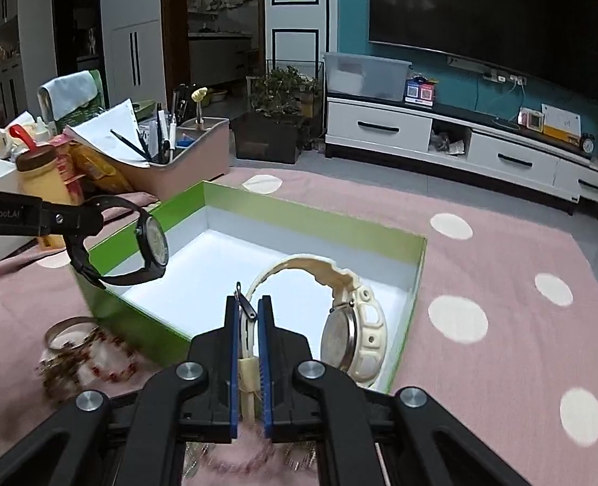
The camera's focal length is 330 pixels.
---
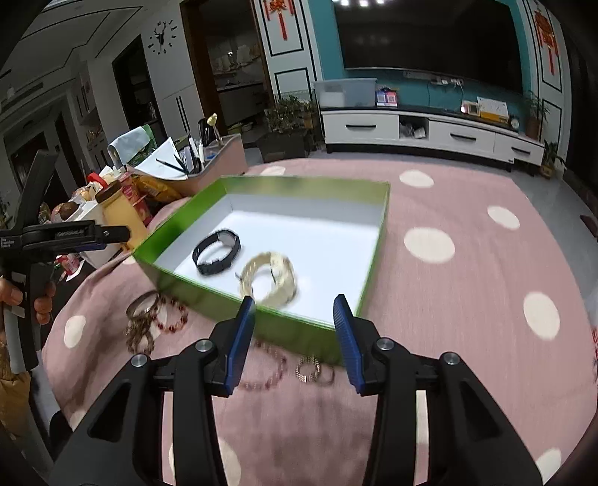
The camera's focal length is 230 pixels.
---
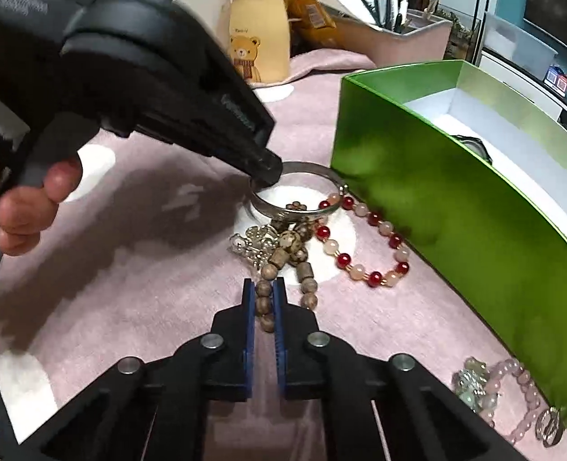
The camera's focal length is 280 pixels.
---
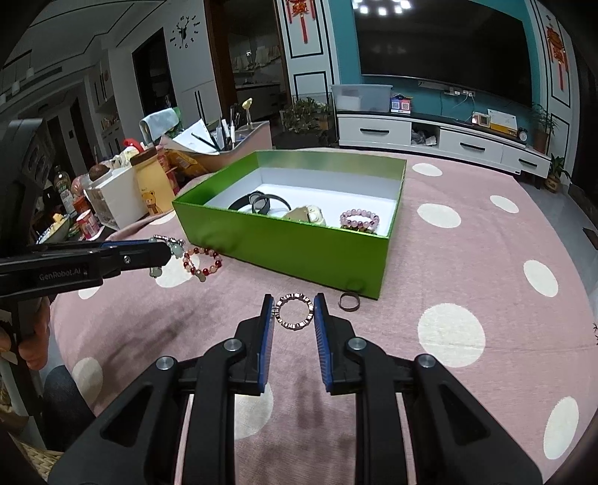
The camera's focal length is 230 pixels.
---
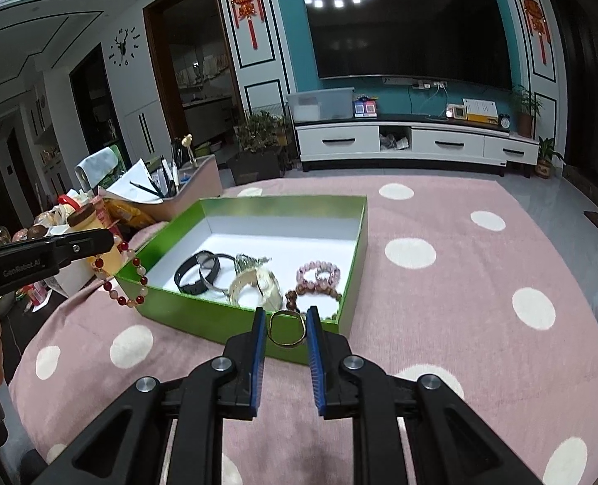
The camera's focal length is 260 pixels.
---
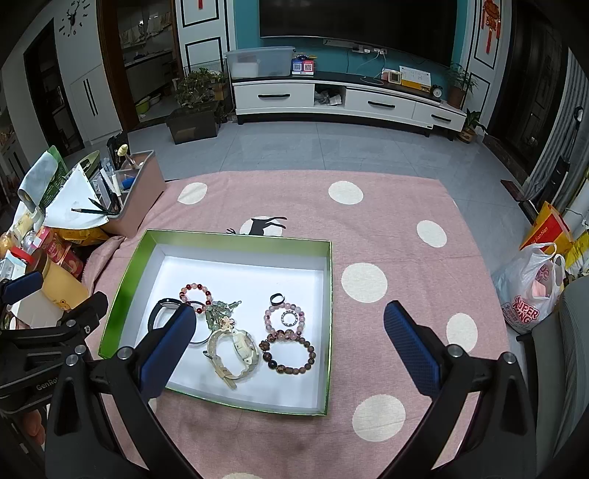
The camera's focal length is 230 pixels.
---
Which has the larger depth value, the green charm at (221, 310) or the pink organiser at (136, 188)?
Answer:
pink organiser
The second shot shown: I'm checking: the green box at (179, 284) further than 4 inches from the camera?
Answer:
yes
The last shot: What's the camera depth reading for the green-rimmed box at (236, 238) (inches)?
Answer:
11.6
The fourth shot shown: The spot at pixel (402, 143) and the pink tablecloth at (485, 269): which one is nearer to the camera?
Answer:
pink tablecloth at (485, 269)
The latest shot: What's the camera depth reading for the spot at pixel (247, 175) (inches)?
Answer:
19.0
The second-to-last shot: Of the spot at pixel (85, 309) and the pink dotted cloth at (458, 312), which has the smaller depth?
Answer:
pink dotted cloth at (458, 312)
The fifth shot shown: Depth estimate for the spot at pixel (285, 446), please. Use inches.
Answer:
6.1
